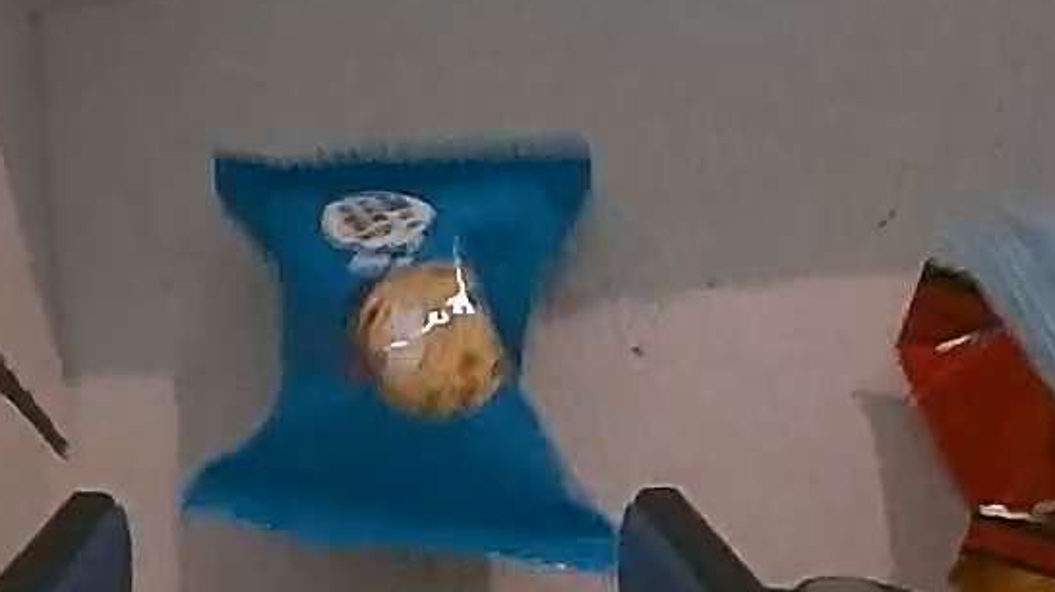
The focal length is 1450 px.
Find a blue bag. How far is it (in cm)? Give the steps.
Position in the image: (395, 440)
Edge pixels: (400, 155), (400, 546)
Apparent size = 546 - 155 = 391 px
Real size ≈ 6.8 cm
Distance = focal length × real size / apparent size = 1450 × 6.8 / 391 = 25.2 cm
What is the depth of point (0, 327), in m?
0.229
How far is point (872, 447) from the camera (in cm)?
26.1
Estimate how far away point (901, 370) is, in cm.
26.7
